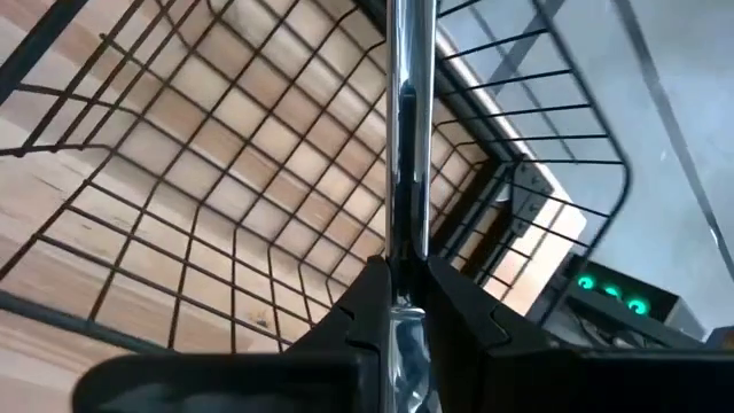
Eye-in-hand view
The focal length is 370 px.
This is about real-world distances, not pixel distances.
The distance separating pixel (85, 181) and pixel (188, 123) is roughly 66mm.
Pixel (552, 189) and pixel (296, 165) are 258mm apart.
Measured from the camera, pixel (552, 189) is 372mm away.
